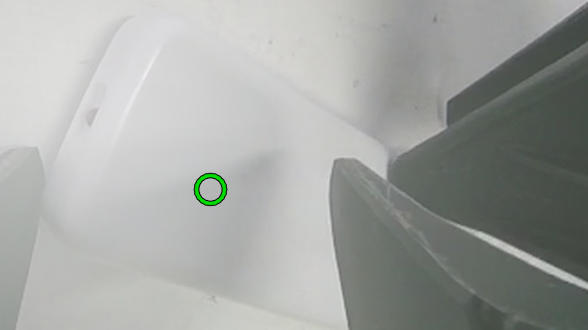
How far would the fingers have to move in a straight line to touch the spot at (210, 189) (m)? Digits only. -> 0.012
